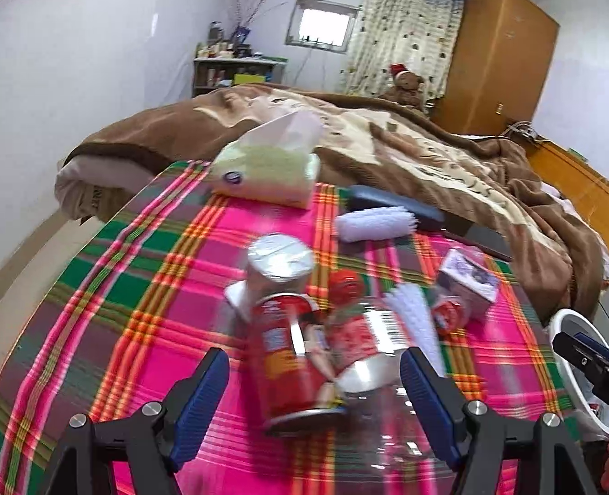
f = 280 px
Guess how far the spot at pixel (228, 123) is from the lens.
About 682 mm
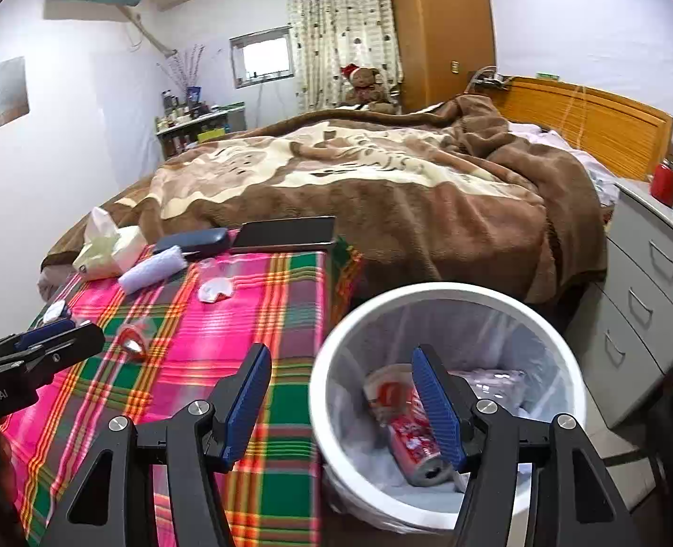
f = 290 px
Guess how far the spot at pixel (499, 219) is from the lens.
About 576 mm
